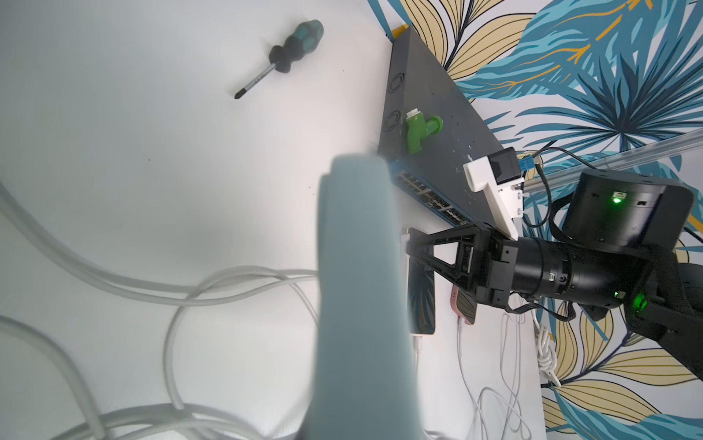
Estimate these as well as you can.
| sensor-to-pixel 394,143 distance (inches) | 14 |
| camera range to pixel 533,135 (inches) | 27 |
| farther item, pixel 205,323 vs pixel 429,293 | pixel 429,293 |
| camera range to pixel 112,32 (inches) | 8 |
